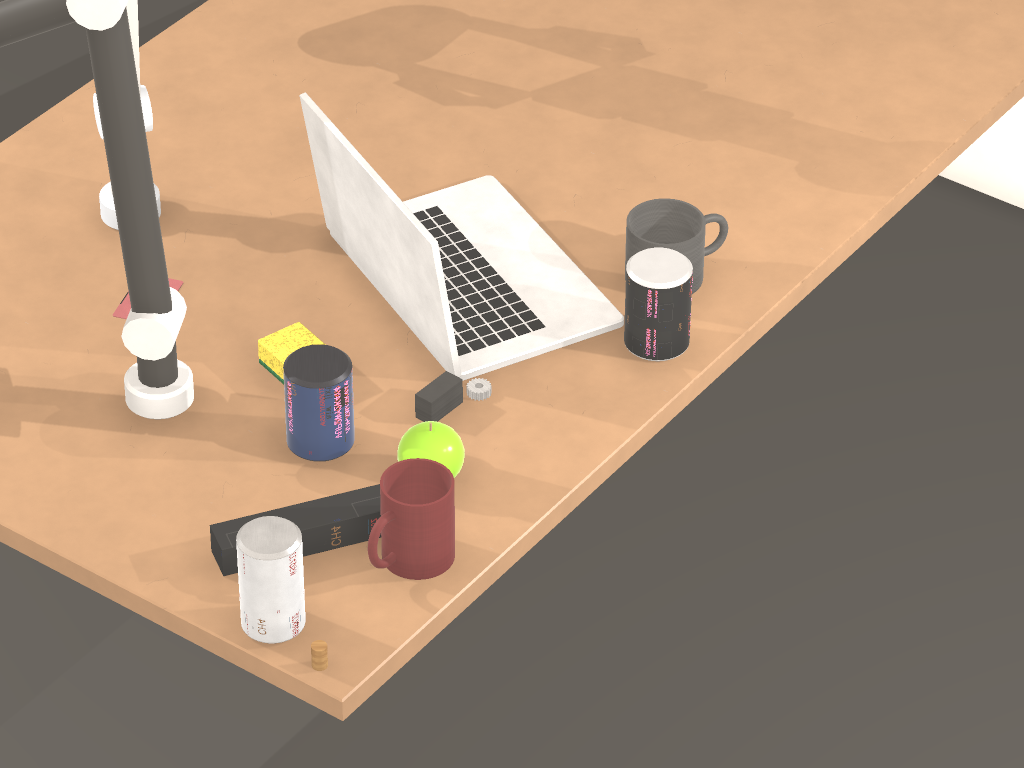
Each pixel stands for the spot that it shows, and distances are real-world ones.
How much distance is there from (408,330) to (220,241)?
27.9 centimetres

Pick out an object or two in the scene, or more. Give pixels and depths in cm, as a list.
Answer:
- laptop (481, 254): 417.5 cm
- can (319, 402): 384.5 cm

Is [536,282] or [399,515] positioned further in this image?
[536,282]

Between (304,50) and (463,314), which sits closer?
(463,314)

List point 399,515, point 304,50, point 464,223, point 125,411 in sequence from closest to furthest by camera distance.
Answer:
point 399,515 < point 125,411 < point 464,223 < point 304,50

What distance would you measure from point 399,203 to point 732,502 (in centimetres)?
106.3

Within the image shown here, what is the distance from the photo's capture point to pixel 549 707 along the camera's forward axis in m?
4.526

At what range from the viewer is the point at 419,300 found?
13.124ft

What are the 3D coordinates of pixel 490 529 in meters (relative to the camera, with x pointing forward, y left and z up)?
(3.817, 0.023, -0.154)

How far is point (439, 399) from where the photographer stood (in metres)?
3.940

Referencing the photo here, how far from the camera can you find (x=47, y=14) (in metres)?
3.673

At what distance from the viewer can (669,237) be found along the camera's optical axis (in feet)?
13.709

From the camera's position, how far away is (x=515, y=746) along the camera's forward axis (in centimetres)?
447.1

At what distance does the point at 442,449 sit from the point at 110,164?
0.462 meters

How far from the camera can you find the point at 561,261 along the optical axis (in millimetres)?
4165

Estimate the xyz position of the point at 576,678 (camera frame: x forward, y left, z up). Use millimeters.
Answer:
(4567, -82, -373)

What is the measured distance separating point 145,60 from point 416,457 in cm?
90.6

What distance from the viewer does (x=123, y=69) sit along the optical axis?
3692 mm
